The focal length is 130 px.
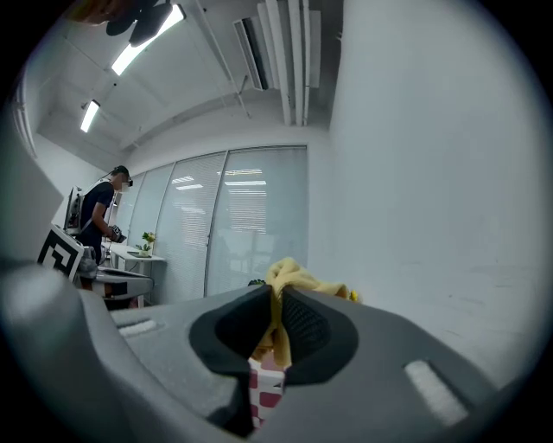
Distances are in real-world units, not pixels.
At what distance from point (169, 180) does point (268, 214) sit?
1793 millimetres

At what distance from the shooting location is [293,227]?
1.27 m

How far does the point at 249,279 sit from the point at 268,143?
5.326 ft

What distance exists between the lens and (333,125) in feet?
3.97

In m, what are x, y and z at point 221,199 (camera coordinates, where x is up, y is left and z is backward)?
(0.257, 0.667, -1.460)

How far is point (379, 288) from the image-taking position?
434 mm

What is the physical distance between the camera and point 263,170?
1.46 metres

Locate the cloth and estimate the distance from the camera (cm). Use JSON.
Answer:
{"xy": [295, 279], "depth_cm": 11.0}

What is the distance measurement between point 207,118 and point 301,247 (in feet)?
8.98

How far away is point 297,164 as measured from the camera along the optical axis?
1.42 metres

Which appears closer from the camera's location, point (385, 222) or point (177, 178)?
point (385, 222)

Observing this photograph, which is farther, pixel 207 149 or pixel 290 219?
pixel 207 149

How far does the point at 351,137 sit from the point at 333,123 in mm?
629

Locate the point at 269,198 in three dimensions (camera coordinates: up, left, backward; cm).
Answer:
(24.1, 9.3, -137.3)

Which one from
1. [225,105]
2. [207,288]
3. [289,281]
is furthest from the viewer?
[225,105]

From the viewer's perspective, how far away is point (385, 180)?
0.46 m

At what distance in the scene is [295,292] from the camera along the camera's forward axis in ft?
0.31

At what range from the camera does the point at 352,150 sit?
0.81m
